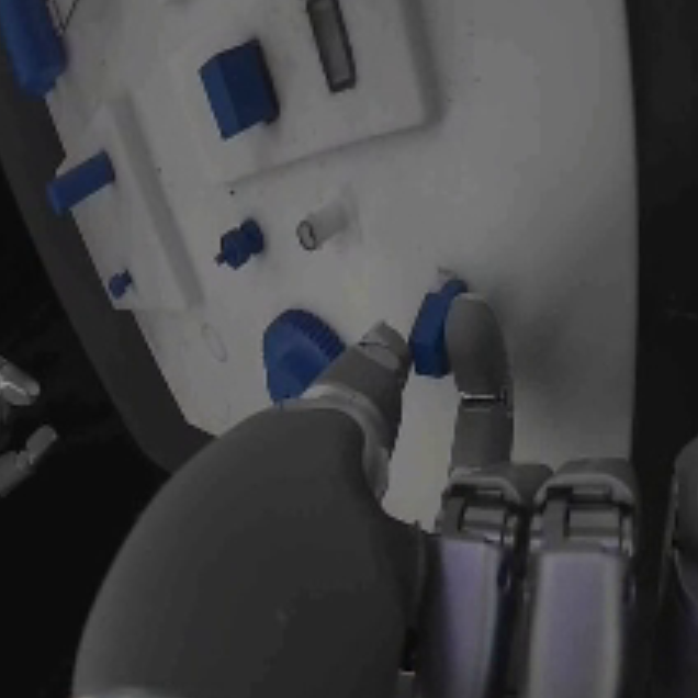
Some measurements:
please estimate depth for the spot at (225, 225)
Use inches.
8.6 in
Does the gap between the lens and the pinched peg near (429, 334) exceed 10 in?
no
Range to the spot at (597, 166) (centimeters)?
9.4 cm
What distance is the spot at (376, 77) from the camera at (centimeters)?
11.6 cm
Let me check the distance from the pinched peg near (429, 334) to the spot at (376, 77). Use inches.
2.4 in
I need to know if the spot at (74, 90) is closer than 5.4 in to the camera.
no
